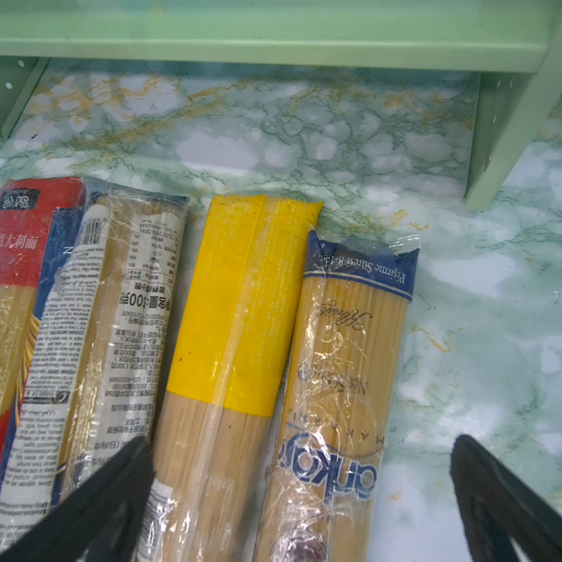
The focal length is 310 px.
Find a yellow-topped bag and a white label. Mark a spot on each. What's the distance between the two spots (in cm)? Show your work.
Yellow-topped bag: pixel (233, 342), depth ≈ 20.1 cm
White label: pixel (27, 488), depth ≈ 16.7 cm
Gap in the image plane ≈ 12.2 cm
Depth gap = 20.1 − 16.7 = 3.4 cm
Total distance = √(gap in the image plane² + depth gap²) = √(12.2² + 3.4²) = 12.7 cm
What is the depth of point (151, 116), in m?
0.322
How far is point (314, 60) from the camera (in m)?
0.143
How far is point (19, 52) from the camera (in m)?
0.190
